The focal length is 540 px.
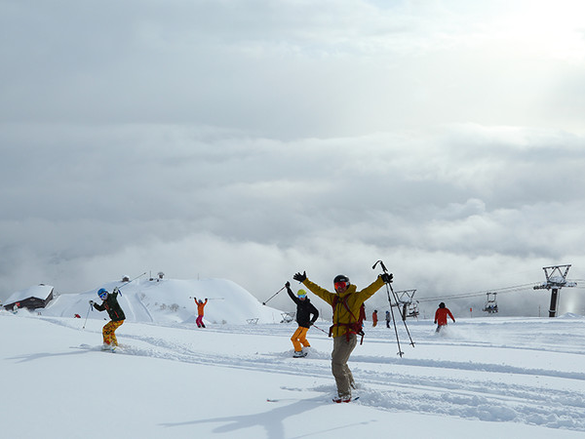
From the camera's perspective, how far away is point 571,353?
623 inches

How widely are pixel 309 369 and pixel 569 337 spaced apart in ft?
44.0

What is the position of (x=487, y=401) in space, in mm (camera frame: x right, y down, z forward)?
(3020, 2832, 8465)

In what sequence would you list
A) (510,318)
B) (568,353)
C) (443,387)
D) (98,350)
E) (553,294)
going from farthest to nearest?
(553,294)
(510,318)
(568,353)
(98,350)
(443,387)

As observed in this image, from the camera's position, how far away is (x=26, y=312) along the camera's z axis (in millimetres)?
58833

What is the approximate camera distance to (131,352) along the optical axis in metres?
12.8

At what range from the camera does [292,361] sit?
1301cm

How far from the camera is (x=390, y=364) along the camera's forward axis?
12.8 meters

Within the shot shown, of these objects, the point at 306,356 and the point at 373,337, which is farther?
the point at 373,337

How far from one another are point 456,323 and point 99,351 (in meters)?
22.3

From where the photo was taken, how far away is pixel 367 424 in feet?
22.7

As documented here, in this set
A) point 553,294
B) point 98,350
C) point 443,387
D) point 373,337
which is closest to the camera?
point 443,387

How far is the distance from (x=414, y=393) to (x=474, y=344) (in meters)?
9.91

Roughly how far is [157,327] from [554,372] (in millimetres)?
15558

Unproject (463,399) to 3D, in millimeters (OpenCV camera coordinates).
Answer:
(2684, 2831, 8538)

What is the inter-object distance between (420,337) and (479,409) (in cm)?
1390

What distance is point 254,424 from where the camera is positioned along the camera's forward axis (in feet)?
22.5

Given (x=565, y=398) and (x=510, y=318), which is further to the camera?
(x=510, y=318)

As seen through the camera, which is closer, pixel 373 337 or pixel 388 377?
pixel 388 377

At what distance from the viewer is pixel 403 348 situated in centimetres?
1648

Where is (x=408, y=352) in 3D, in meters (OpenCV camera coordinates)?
(3.21, 3.71, 15.07)

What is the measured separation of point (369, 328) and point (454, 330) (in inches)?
327

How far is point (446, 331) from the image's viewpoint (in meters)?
22.1
